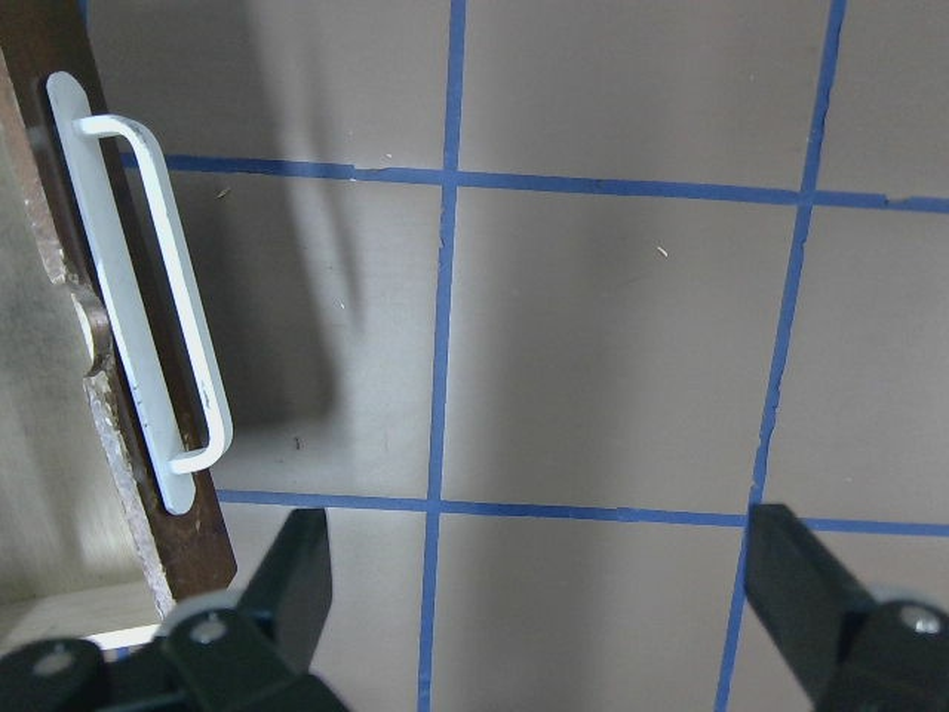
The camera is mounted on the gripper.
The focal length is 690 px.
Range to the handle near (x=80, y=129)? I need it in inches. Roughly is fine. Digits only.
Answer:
12
